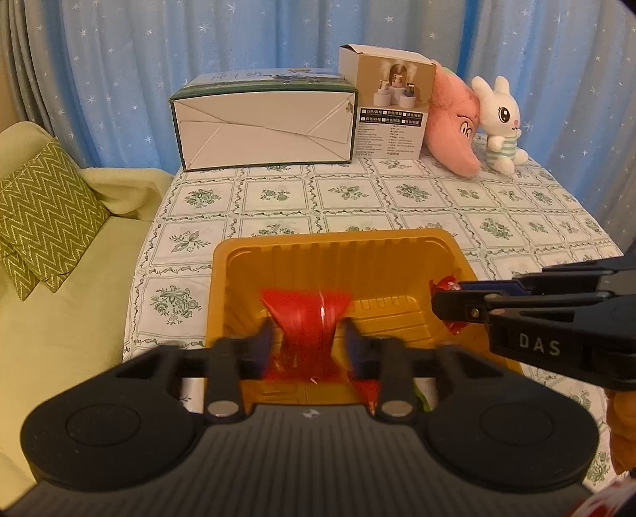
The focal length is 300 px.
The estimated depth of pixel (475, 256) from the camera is 32.6 cm.
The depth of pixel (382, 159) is 48.4 cm.
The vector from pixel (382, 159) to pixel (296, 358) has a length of 42.9 cm.
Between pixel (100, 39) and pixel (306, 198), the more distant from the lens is pixel (100, 39).
